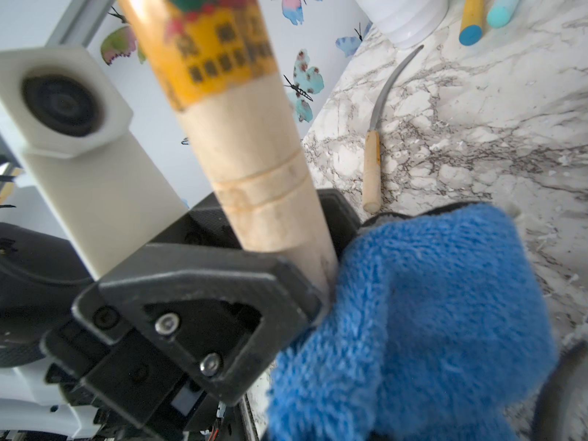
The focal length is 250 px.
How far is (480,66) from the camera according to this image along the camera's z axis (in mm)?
275

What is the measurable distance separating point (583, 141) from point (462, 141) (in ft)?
0.31

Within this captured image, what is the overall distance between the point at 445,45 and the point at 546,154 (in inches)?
9.33

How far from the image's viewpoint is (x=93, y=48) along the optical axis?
1.485ft

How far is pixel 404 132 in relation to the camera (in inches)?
12.90

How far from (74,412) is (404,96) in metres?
0.52

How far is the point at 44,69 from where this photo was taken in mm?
85

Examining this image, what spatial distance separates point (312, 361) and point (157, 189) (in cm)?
9.5

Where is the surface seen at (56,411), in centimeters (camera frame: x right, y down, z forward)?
(-22.0, 16.6, 25.5)

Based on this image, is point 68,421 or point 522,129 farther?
point 68,421

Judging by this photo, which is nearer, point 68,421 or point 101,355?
point 101,355

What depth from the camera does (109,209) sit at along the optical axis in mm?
102

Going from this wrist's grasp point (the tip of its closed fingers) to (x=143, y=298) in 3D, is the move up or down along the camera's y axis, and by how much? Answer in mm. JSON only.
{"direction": "up", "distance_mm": 29}

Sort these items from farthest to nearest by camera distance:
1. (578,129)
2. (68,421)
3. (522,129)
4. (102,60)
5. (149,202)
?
(102,60), (68,421), (522,129), (578,129), (149,202)

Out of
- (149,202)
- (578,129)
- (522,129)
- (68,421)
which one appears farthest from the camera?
(68,421)

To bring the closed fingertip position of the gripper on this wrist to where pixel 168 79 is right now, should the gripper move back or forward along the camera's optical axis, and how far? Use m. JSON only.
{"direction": "back", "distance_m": 0.051}

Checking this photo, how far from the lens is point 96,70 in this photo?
94mm

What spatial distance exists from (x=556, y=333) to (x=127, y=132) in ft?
0.86

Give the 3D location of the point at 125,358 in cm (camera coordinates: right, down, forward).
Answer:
(-6.0, 4.6, 9.6)

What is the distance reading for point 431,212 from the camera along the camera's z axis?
68 mm

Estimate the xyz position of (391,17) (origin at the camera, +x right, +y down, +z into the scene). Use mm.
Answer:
(149, -286, 358)

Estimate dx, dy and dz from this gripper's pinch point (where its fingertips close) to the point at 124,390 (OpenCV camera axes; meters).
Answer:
(-0.071, 0.008, 0.002)

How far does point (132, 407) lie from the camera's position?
97mm

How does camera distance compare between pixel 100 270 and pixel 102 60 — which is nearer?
pixel 100 270

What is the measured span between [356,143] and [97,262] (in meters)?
0.38

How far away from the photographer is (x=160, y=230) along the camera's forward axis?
11.4 cm

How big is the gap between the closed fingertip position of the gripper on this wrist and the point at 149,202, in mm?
93
